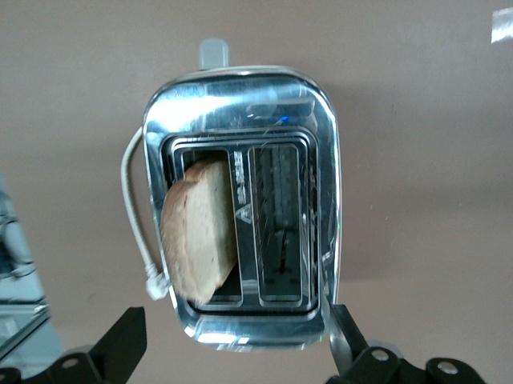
For alignment with the slice, the direction of travel is left.
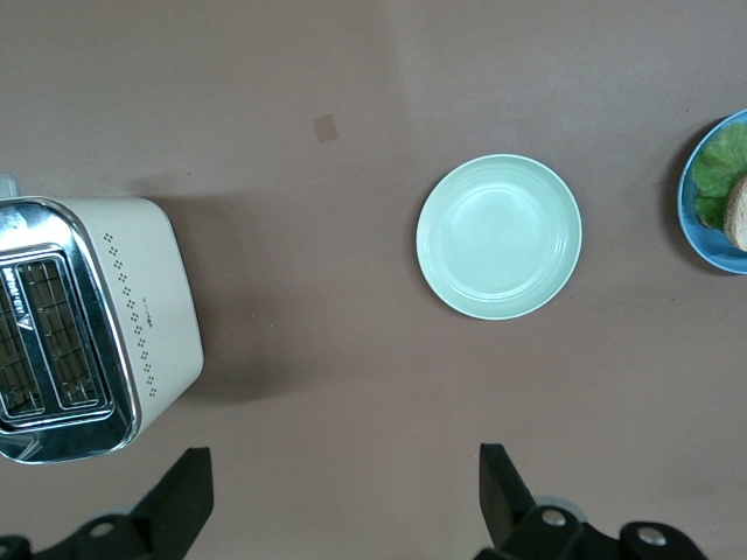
For alignment with the toaster, the direction of travel is left.
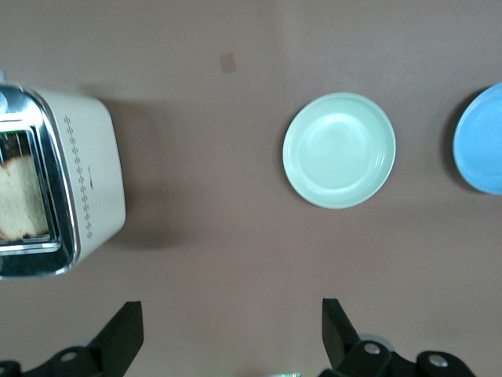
For alignment with the toaster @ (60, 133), the direction of travel is left.
